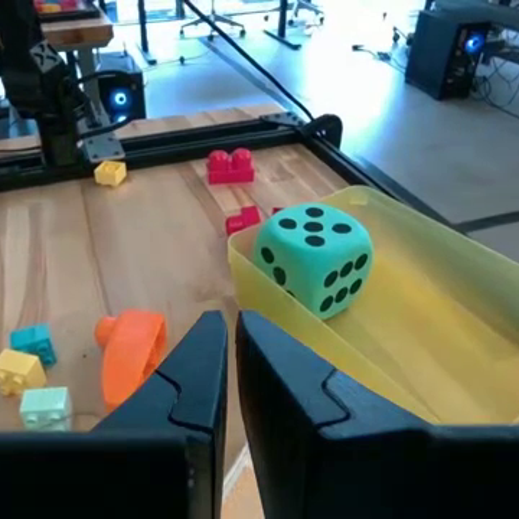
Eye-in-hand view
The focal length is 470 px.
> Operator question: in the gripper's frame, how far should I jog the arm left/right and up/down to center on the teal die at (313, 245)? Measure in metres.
The sideways and vertical offset from the gripper's axis to the teal die at (313, 245) is 0.088 m to the right and 0.073 m down.
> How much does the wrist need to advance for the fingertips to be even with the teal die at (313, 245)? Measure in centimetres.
Approximately 27.3 cm.
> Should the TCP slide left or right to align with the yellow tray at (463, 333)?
That's right.
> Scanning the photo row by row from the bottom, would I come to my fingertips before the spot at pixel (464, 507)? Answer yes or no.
No.
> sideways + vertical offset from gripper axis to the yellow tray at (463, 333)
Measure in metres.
You'd move 0.231 m to the right and 0.156 m down.
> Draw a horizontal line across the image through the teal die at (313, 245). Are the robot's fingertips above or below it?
The robot's fingertips appear below the teal die at (313, 245) in the image.
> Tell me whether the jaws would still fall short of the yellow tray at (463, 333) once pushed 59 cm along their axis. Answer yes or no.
No
